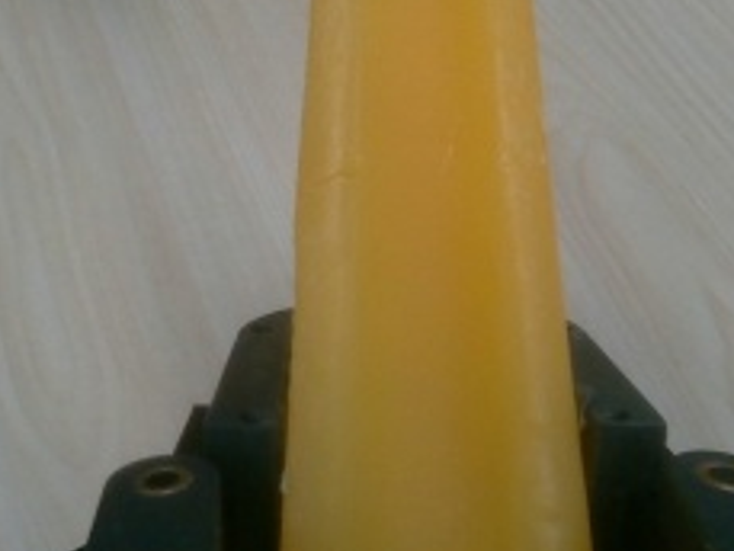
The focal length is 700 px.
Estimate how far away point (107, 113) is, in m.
0.251
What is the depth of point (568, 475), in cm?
7.0
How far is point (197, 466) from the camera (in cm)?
7.2
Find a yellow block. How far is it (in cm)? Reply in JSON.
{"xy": [434, 514], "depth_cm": 6.8}
